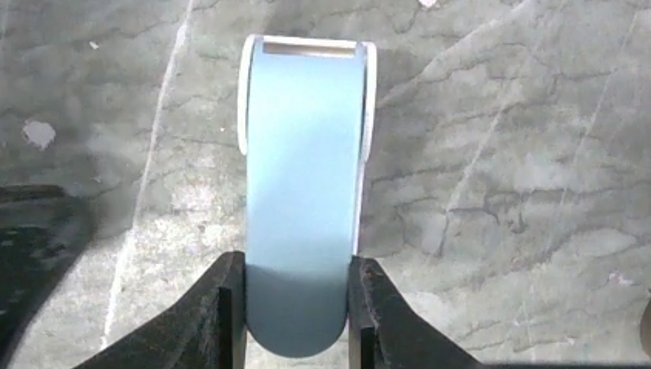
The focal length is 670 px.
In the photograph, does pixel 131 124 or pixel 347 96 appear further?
pixel 131 124

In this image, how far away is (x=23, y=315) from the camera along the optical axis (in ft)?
0.48

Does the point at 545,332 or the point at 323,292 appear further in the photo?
the point at 545,332

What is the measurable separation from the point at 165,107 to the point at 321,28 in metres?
0.04

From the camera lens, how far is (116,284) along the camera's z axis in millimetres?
177

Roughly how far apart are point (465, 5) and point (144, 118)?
0.08 metres

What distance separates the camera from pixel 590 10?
150mm

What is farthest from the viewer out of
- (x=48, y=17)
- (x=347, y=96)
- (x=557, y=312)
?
(x=557, y=312)

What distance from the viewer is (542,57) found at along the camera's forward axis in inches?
6.06

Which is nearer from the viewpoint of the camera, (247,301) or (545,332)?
(247,301)

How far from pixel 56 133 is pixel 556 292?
133 millimetres

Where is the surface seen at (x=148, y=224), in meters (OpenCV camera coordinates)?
(-0.045, 0.010, 0.170)

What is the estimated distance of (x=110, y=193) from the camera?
0.551 ft

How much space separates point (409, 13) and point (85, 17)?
0.07 meters

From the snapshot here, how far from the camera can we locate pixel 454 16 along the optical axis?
0.15 metres

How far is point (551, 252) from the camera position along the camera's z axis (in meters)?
0.17

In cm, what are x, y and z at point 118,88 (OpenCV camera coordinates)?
(-4.9, -2.3, 15.9)

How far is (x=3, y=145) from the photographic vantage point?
0.16 m

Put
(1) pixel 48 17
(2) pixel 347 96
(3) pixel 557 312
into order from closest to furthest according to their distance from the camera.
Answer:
(2) pixel 347 96 < (1) pixel 48 17 < (3) pixel 557 312

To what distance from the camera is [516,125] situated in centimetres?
15.9

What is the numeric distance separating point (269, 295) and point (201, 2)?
6.7 centimetres

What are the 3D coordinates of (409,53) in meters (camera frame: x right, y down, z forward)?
(0.019, -0.030, 0.154)

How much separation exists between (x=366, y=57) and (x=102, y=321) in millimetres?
105
